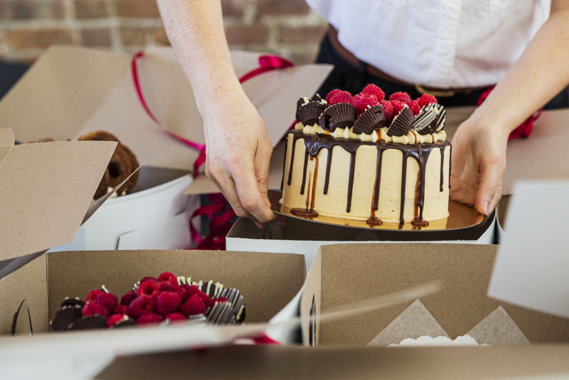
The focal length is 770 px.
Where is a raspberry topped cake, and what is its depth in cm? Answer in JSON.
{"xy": [369, 158], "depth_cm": 84.8}
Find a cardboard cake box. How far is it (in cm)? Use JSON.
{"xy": [142, 216], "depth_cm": 89.0}
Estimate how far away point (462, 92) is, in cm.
110.0
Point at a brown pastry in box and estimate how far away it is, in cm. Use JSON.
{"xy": [115, 165], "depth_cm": 97.9}
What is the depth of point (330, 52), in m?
1.165
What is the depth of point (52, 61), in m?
1.175
